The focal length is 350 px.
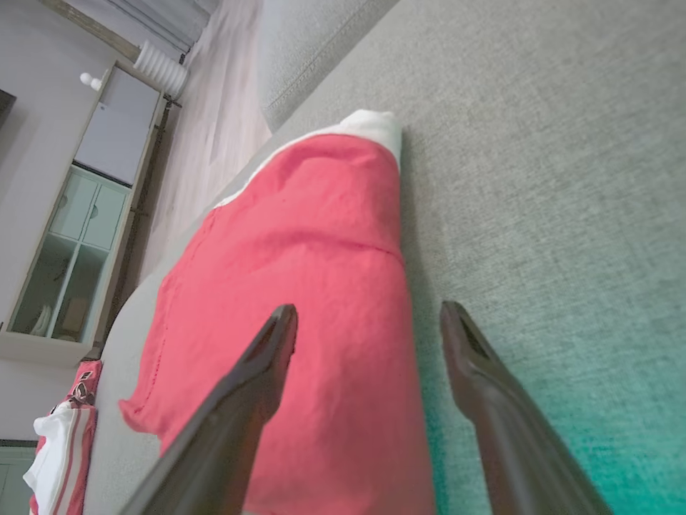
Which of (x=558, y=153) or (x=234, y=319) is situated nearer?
(x=558, y=153)

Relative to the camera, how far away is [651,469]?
0.229ft

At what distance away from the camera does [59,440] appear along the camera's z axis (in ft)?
1.336

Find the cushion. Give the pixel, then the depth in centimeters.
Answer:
(369, 315), 10.7 centimeters

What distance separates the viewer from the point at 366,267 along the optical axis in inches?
4.52

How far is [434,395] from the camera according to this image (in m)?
0.113

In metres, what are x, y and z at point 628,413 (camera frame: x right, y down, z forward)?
(0.069, 0.037, 0.076)

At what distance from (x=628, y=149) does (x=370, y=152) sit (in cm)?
8.4

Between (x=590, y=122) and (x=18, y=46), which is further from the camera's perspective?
(x=18, y=46)

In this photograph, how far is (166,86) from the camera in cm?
288.2

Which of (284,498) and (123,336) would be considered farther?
(123,336)

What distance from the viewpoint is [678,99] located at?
9.1cm

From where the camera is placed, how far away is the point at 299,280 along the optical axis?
0.417 ft

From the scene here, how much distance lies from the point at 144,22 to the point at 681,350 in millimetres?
4171

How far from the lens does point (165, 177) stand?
2.449 metres

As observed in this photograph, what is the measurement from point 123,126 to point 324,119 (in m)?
2.638

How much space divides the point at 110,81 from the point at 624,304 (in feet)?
10.101

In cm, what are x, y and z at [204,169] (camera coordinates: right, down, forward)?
(-68.8, -43.5, 183.0)
